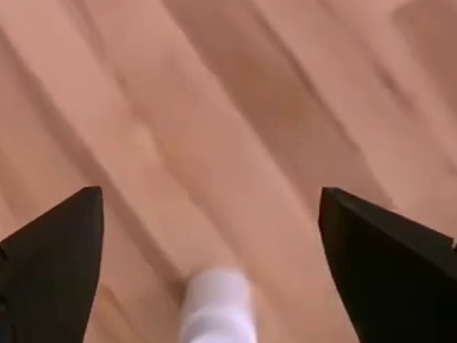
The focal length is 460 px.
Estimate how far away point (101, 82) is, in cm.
27.2
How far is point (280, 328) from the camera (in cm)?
27.8
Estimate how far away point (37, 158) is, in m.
0.280
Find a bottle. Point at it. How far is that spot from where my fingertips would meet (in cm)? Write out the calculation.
Where the fingertips would meet: pixel (218, 206), depth ≈ 10.9 cm
Bottle: pixel (218, 321), depth ≈ 22.7 cm
Forward = object depth - fingertip depth = 22.7 - 10.9 = 11.8 cm
Right of the fingertips ≈ 1.2 cm
Down from the fingertips ≈ 7.7 cm
Total distance = √(forward² + right² + down²) = √(11.8² + 1.2² + 7.7²) = 14.1 cm
